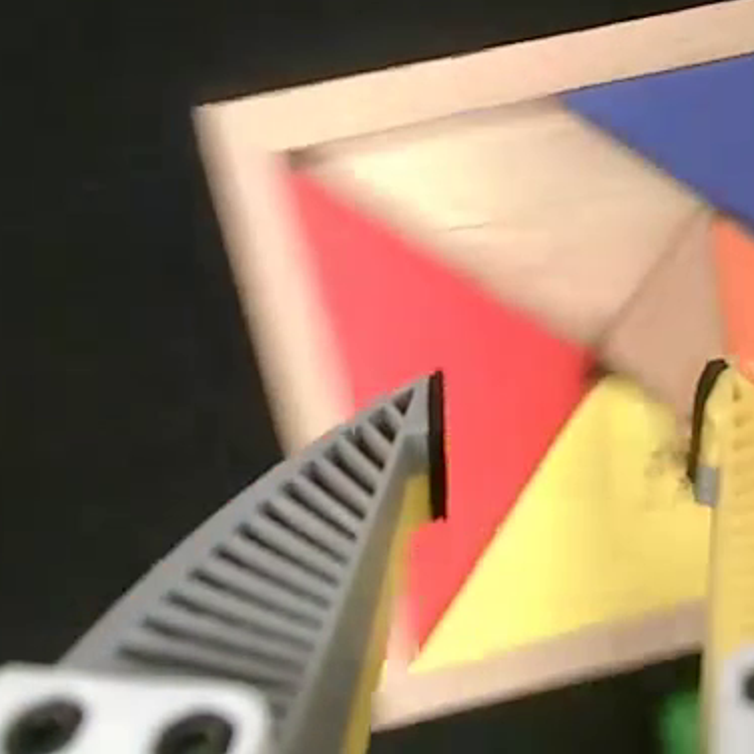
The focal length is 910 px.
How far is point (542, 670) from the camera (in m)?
0.183
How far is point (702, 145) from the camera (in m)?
0.174
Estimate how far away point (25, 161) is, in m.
0.171
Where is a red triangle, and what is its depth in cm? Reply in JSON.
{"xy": [410, 319], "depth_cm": 17.4}
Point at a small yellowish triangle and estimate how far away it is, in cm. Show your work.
Position in the image: (602, 540)
Edges: (508, 517), (653, 611)
Apparent span = sqrt((653 - 508)^2 + (611 - 517)^2) = 173 px
Real span: about 3.6 cm
Distance from the camera = focal length * real span / apparent span = 910 * 3.6 / 173 = 18.9 cm
